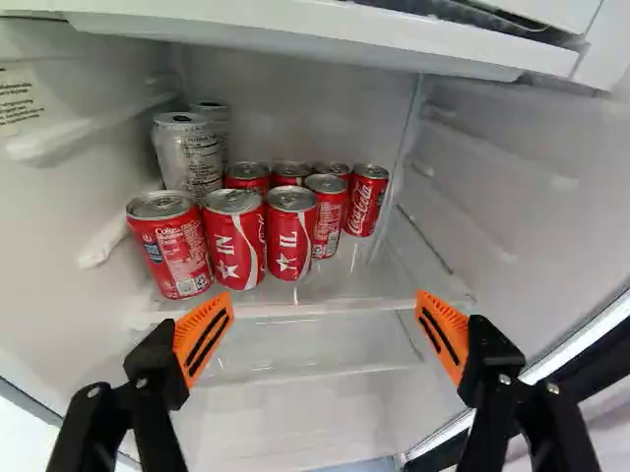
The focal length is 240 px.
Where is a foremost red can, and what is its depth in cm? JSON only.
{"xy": [162, 216], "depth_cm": 19.6}
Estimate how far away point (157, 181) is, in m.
0.284
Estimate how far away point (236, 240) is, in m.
0.229
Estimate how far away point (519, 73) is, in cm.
16.4
